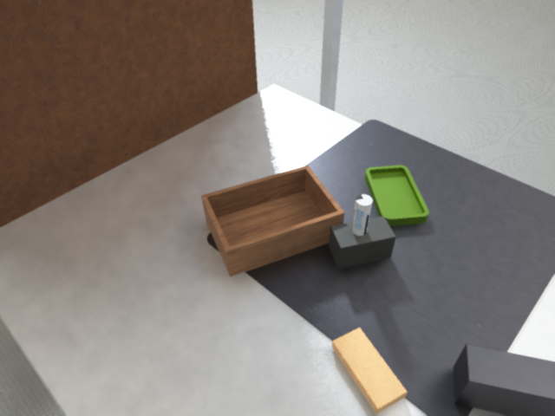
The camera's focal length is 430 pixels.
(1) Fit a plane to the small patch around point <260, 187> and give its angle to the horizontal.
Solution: 90°
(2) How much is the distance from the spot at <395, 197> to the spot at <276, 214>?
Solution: 19.6 cm
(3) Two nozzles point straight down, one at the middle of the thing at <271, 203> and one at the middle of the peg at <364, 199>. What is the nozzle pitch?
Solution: 13.0 cm
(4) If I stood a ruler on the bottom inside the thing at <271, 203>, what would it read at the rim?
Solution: 4.7 cm
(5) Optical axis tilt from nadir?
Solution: 46°
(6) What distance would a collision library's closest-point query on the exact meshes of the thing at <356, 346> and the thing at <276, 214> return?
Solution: 14.6 cm
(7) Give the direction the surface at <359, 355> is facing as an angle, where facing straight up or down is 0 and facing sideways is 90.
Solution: 0°
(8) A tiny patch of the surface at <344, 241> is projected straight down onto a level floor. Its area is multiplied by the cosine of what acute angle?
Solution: 0°
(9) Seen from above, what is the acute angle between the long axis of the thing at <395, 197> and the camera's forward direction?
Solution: 4°
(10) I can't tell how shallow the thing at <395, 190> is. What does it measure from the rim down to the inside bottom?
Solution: 0.9 cm
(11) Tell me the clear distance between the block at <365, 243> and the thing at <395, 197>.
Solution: 2.6 cm
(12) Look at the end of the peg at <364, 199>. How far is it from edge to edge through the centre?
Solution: 2.1 cm
